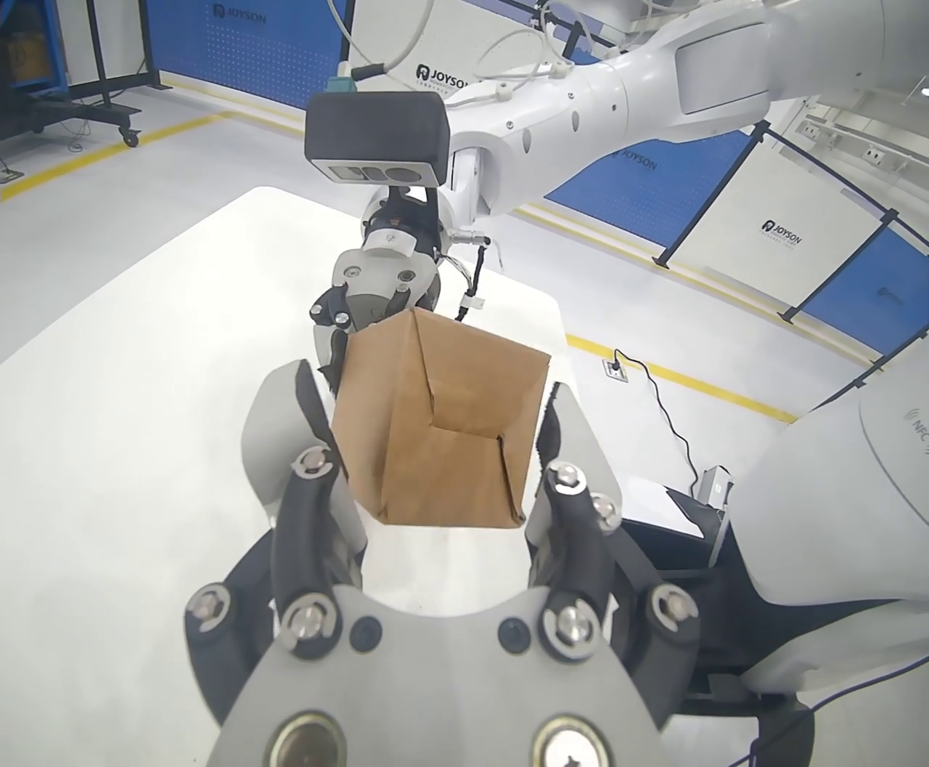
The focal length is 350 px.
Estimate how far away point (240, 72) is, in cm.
242.9
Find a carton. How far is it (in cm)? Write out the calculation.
Location: (443, 428)
Edge pixels: (418, 526), (454, 321)
Size in the image = sqrt((454 - 418)**2 + (526 - 321)**2) = 208 px
Real size ~ 8.0 cm
Depth = focal length * real size / size in the image = 350 * 8.0 / 208 = 13.5 cm
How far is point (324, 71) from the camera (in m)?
2.375
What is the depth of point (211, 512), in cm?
25.5
